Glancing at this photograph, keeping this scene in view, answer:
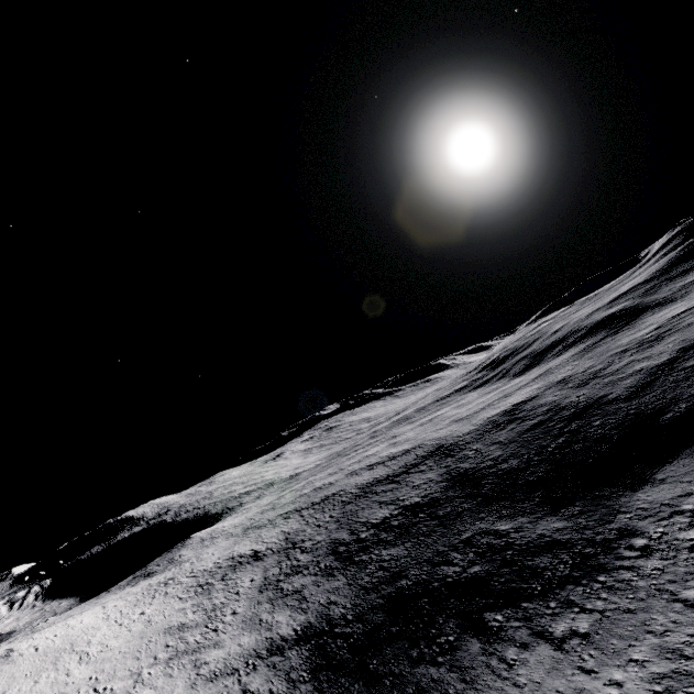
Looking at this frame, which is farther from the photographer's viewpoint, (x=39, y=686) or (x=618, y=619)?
(x=39, y=686)

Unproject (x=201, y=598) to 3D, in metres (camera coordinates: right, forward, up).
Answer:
(-23.33, 56.44, -40.76)

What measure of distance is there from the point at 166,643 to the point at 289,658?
21.1 metres

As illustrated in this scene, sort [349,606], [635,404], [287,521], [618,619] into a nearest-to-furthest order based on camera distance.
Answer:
1. [618,619]
2. [349,606]
3. [635,404]
4. [287,521]

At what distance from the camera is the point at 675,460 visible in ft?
106

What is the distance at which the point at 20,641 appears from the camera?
181ft

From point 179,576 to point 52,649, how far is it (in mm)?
22215

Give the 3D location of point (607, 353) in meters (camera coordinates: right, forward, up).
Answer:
(52.16, 70.26, -1.62)

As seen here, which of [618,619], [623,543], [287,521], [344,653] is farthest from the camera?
[287,521]

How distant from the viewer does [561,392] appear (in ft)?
214

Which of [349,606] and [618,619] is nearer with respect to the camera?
[618,619]

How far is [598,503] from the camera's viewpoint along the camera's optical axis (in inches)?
1342

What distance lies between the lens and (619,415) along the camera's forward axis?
146 feet

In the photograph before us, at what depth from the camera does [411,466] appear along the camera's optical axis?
74.9 metres

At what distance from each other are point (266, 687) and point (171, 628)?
24.1 m

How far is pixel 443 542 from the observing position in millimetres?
42929

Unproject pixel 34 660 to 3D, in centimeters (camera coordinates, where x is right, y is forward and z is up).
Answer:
(-4205, 4725, -4242)

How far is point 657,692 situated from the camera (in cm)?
1772

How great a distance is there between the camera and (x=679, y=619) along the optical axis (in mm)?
20211

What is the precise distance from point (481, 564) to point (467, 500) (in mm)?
13137

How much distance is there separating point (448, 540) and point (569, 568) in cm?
1587

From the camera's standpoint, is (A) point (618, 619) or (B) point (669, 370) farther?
(B) point (669, 370)

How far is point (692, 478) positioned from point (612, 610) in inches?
556
